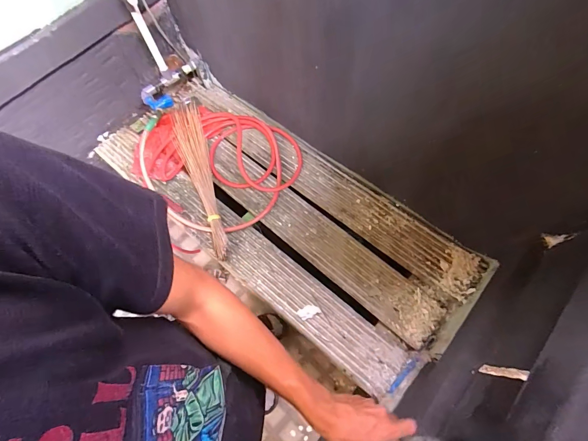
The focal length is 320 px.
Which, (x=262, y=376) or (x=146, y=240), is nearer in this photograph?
(x=146, y=240)

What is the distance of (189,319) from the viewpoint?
14.63 inches

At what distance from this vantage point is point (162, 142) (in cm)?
110.1

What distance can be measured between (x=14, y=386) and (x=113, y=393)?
0.213 ft

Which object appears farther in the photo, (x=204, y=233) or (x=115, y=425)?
(x=204, y=233)

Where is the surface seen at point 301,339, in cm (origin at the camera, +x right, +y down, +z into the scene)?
(2.1, 32.5, 86.6)

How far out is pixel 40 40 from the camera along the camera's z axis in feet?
2.593

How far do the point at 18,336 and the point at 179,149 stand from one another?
1016 mm

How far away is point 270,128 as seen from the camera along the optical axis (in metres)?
1.097

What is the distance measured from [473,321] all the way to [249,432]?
0.474 meters

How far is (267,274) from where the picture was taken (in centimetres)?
93.4

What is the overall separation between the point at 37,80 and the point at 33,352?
1.007m

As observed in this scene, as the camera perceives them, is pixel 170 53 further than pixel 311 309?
Yes

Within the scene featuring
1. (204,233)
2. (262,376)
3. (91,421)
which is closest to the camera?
(91,421)

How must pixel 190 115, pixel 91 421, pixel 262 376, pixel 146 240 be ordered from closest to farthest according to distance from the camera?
pixel 91 421 < pixel 146 240 < pixel 262 376 < pixel 190 115

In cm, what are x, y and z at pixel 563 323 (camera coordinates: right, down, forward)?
(33.2, 12.7, 39.1)

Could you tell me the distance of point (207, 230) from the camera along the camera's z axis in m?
0.982

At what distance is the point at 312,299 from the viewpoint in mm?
898

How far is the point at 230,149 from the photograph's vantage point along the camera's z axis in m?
1.102

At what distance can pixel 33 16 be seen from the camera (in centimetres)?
90.3

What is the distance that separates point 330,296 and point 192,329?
0.572 metres

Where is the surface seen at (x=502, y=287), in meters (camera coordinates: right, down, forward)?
(0.401, 0.130, 0.612)

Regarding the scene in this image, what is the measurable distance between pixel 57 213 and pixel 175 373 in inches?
6.52
